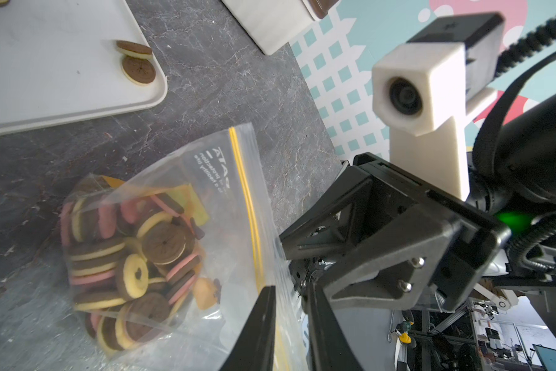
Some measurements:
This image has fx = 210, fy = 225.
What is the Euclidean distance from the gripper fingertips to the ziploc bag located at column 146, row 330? 12.8 cm from the fingertips.
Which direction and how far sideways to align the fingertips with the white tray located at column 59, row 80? 20.5 cm to the left or so.
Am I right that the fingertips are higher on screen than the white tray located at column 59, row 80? Nope.
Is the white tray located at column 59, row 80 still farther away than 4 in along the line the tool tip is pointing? Yep
